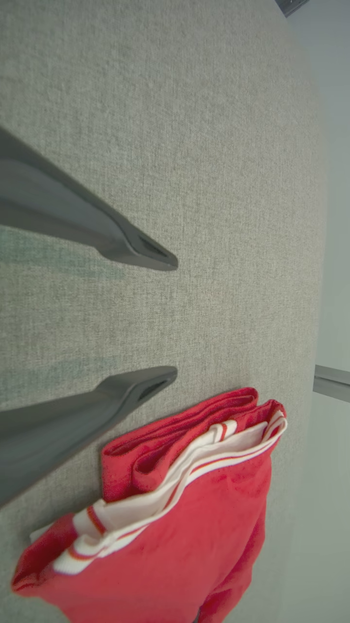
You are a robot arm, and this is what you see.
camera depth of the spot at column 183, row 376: 6.4 inches.
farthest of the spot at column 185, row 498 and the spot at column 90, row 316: The spot at column 185, row 498.
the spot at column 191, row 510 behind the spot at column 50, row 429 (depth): 3.9 inches.
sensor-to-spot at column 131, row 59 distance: 4.7 inches.
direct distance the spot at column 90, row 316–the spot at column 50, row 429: 2.7 inches.
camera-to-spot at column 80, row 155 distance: 4.3 inches.
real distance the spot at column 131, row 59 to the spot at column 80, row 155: 2.6 inches.
